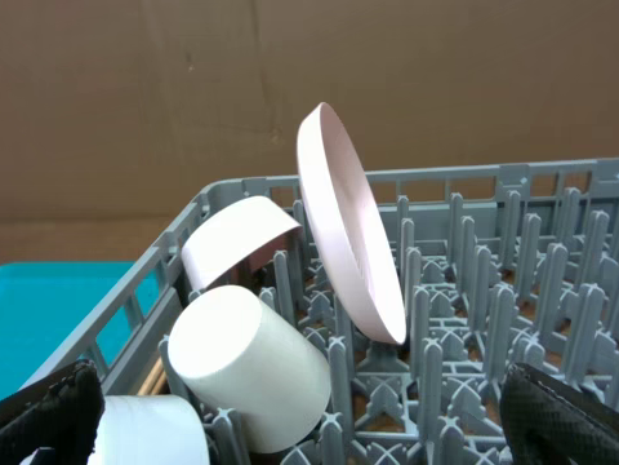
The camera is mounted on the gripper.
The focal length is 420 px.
(1) Please tell me the depth of the cup seen at (253, 355) as seen from the camera.
A: 13 cm
B: 5 cm
C: 8 cm
D: 21 cm
Solution: D
(2) Please tell me the depth of pixel (16, 193) as seen from the camera.
A: 130 cm
B: 422 cm
C: 72 cm
D: 234 cm
Solution: C
(3) Please tell me the depth of pixel (439, 123) as seen from the camera.
A: 14 cm
B: 28 cm
C: 56 cm
Solution: C
(4) Please tell me the depth of pixel (575, 434) as seen from the camera.
A: 7 cm
B: 15 cm
C: 31 cm
D: 64 cm
Solution: A
